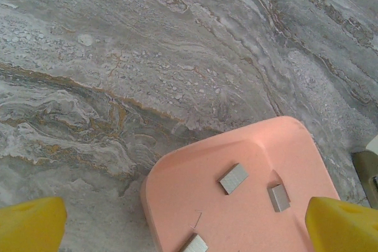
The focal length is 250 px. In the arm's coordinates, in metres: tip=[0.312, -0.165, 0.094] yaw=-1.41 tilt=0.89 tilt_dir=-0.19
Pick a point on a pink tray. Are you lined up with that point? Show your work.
Pink tray: pixel (290, 149)
Spot straight below the gripper: (139, 212)
Error right in the picture ≈ 0.112 m
Error up in the picture ≈ 0.047 m
Picture right, in the arm's axes = (cos(yaw), sin(yaw)) = (cos(-1.41), sin(-1.41)) = (0.160, -0.987)
Picture up, in the arm's axes = (-sin(yaw), cos(yaw)) = (0.987, 0.160)
Move = error right · picture right + error up · picture up = 0.112 · (0.160, -0.987) + 0.047 · (0.987, 0.160) = (0.064, -0.103) m
New position = tip + move = (0.312, -0.165) + (0.064, -0.103) = (0.376, -0.268) m
Distance to move = √(0.064² + (-0.103)²) = 0.121 m
Lined up (within 0.02 m)? 0.121 ≥ 0.02, so no
